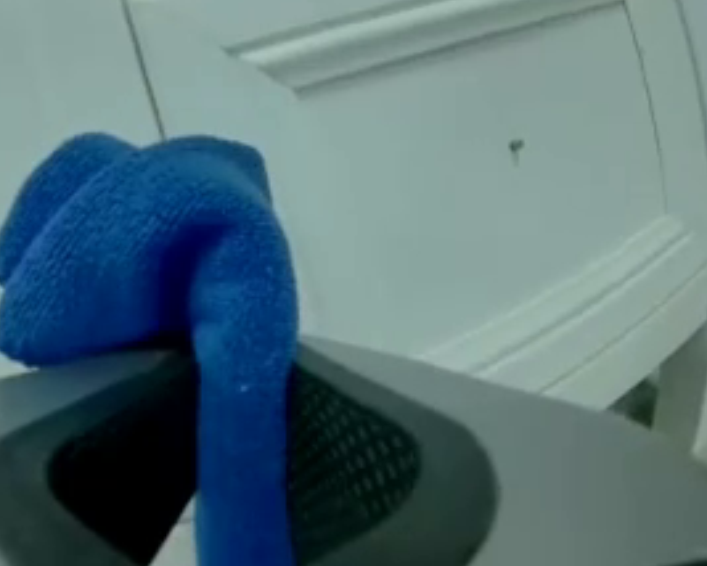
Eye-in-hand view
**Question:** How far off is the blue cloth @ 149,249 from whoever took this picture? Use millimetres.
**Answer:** 75 mm

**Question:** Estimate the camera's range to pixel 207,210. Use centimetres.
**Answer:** 8 cm

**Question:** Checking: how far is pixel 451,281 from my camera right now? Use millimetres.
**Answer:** 185 mm

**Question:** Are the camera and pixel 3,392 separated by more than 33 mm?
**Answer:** yes

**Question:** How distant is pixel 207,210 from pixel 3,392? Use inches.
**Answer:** 2 in

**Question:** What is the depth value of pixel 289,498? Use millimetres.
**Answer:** 108 mm

